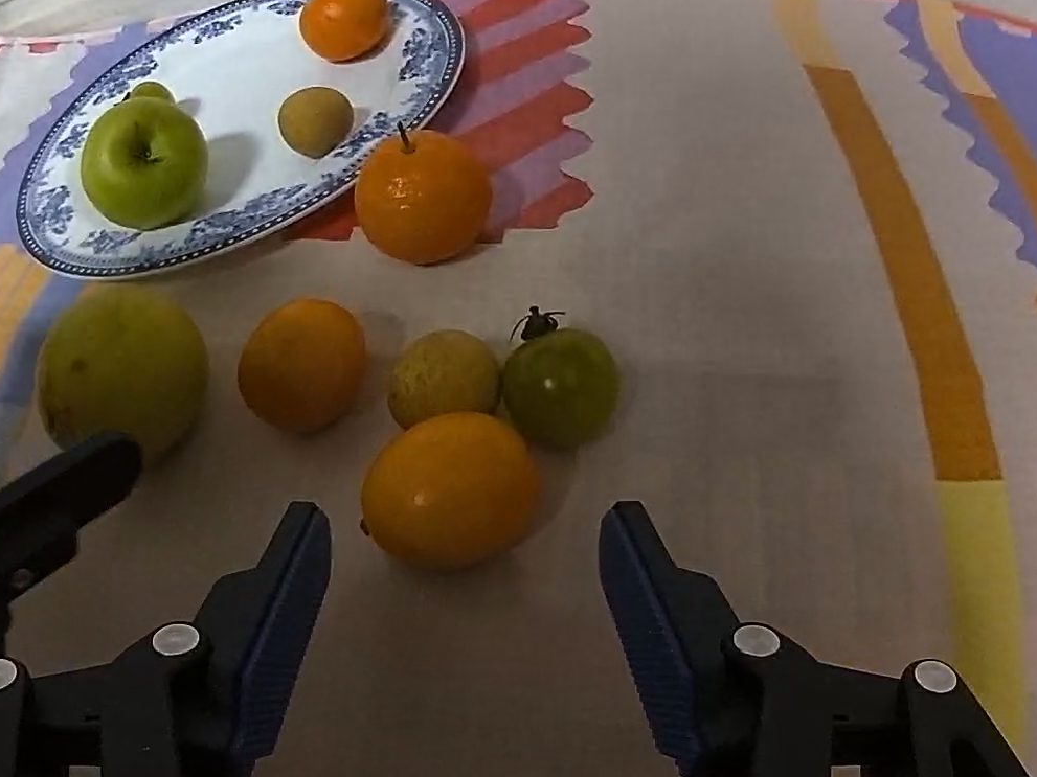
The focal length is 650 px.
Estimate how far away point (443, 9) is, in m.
0.270
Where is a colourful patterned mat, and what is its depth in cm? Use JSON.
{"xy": [823, 356], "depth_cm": 15.9}
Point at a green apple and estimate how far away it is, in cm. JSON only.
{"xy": [144, 167], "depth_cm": 19.7}
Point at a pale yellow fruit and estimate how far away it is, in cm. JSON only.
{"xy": [443, 379], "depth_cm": 14.8}
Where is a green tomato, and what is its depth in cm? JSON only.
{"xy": [561, 387], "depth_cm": 14.0}
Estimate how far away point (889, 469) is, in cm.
13.7
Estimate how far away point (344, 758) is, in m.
0.118
